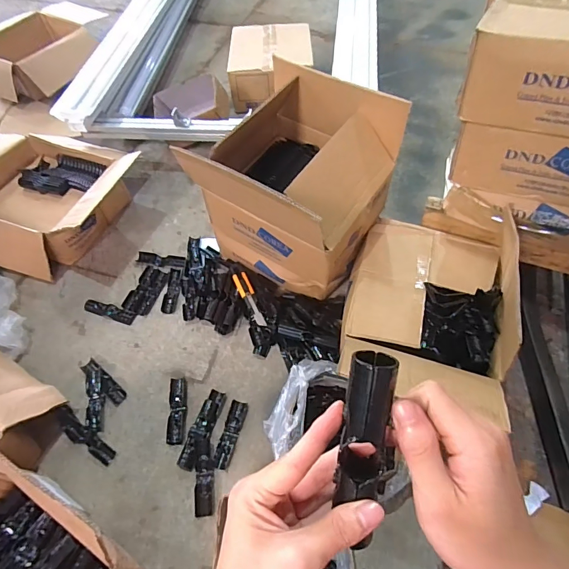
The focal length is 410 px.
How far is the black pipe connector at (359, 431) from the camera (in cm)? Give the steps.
Endpoints: (381, 352), (360, 500)
Physical size ~ 10.0 cm
Apparent size = sqrt((381 - 360)**2 + (500 - 352)**2) = 149 px
Distance from the camera = focal length * physical size / apparent size = 410 * 10.0 / 149 = 27.5 cm
